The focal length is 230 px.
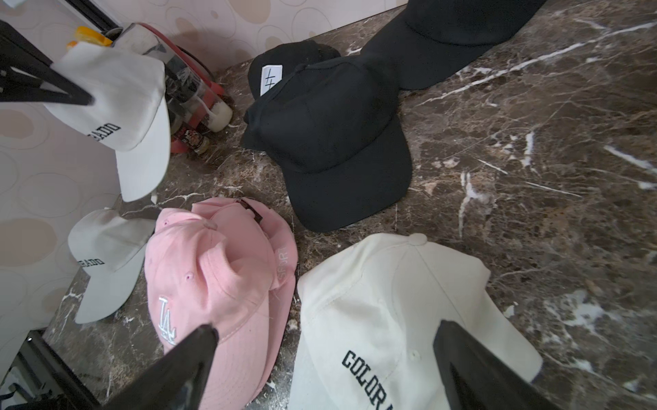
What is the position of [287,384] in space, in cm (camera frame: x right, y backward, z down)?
(-4.3, -25.0, 18.3)

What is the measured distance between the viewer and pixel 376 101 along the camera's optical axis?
11.04 inches

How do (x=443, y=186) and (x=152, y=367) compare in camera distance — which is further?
(x=443, y=186)

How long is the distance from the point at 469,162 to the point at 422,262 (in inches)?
5.80

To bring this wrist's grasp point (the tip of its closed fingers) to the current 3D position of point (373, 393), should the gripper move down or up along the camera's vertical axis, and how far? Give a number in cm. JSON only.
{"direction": "down", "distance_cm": 8.7}

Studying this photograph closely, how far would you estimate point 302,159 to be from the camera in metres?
0.301

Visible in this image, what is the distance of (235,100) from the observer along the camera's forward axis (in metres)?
0.543

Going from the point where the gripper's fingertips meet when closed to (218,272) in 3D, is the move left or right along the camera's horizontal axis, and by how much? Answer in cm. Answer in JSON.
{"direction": "left", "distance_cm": 9.0}

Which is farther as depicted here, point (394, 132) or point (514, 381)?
point (394, 132)

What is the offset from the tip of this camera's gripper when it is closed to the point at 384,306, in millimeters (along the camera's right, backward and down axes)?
(52, -117, 38)

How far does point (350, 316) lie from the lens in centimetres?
22.2

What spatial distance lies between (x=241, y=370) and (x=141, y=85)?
0.354 metres

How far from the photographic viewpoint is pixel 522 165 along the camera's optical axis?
23.2 centimetres

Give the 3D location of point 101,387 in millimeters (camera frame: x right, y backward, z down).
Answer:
(-367, -372, 279)

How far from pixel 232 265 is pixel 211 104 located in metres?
0.404

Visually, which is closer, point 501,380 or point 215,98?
point 501,380

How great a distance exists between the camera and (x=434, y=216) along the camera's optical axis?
0.820ft

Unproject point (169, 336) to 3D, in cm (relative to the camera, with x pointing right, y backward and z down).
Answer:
(-14.5, -21.1, 11.4)

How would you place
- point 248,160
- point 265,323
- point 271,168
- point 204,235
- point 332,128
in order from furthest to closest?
point 248,160 → point 271,168 → point 332,128 → point 265,323 → point 204,235

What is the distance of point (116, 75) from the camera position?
0.285 m

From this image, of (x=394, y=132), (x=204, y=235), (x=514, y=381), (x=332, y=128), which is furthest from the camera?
(x=394, y=132)

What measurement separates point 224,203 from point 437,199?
0.294 metres

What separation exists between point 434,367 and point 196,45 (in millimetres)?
838

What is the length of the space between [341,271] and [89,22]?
35.84 inches

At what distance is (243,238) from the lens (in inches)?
10.46

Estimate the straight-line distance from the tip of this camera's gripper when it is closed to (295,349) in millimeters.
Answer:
198

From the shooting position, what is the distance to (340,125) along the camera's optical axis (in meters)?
0.272
